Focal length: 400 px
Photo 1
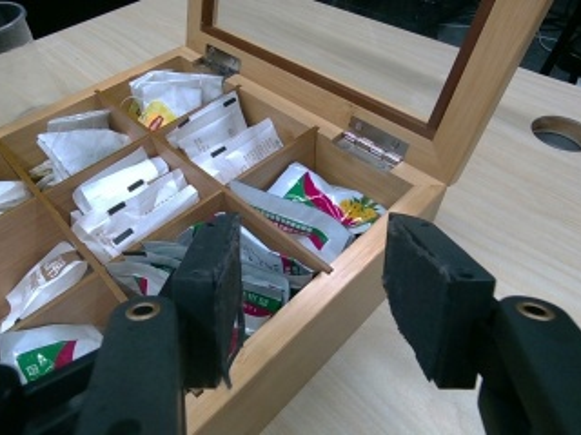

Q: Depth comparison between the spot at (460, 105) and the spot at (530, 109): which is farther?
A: the spot at (530, 109)
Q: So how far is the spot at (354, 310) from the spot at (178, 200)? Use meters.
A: around 0.106 m
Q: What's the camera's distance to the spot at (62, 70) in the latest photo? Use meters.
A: around 0.434 m
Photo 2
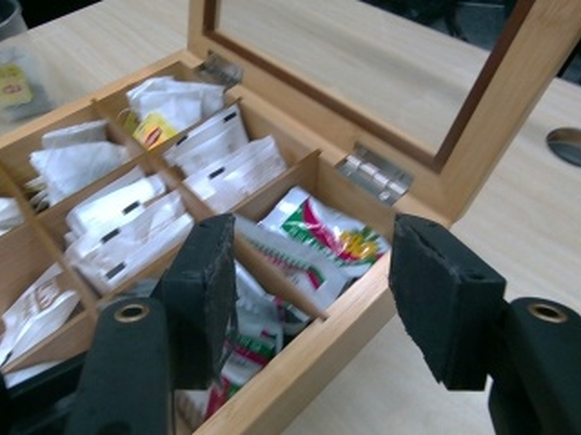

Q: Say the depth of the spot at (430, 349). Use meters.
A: around 0.078 m
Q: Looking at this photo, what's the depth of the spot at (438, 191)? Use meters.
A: around 0.193 m
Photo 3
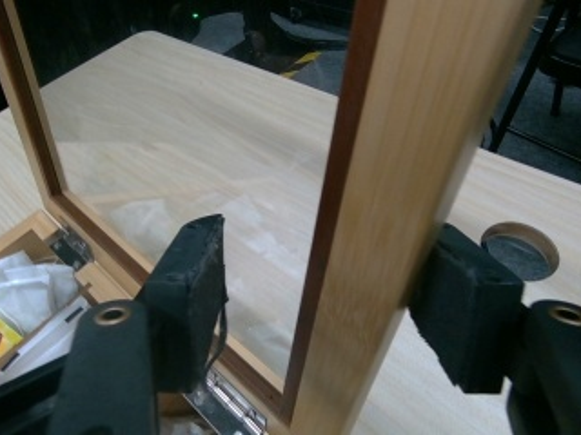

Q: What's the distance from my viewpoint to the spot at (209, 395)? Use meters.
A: around 0.170 m
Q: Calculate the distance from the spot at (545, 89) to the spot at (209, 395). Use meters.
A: around 1.583 m
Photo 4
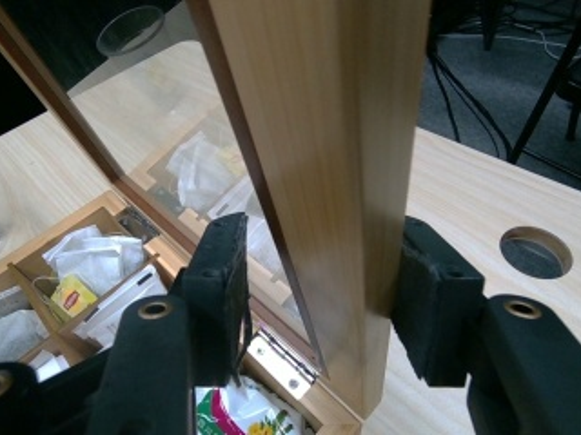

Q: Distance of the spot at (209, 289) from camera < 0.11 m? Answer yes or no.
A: yes
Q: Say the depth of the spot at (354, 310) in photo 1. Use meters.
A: around 0.204 m
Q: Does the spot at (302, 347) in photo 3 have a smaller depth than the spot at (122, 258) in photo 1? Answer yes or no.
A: yes
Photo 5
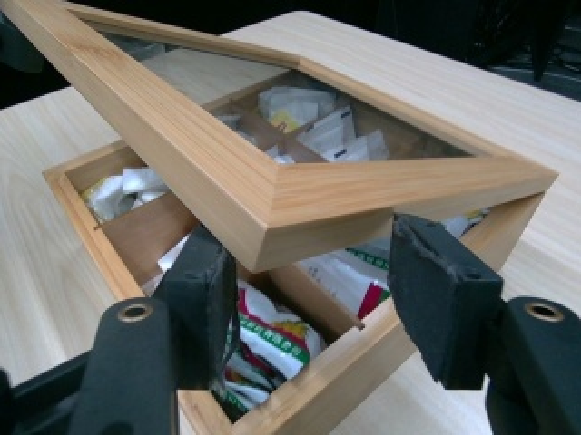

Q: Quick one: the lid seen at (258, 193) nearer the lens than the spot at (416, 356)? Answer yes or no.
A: yes
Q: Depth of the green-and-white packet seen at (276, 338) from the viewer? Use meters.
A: around 0.169 m
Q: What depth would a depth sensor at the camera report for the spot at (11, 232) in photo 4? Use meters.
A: around 0.368 m
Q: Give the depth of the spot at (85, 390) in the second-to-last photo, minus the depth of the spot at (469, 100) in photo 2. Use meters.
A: -0.106 m
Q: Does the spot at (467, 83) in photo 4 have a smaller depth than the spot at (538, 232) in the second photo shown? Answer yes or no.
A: no
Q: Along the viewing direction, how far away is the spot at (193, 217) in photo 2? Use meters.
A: around 0.213 m
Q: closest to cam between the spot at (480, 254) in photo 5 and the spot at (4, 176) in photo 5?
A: the spot at (480, 254) in photo 5
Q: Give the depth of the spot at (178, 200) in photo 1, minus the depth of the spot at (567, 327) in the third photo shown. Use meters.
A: 0.136 m
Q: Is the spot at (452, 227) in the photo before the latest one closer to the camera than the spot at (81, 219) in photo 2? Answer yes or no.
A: no
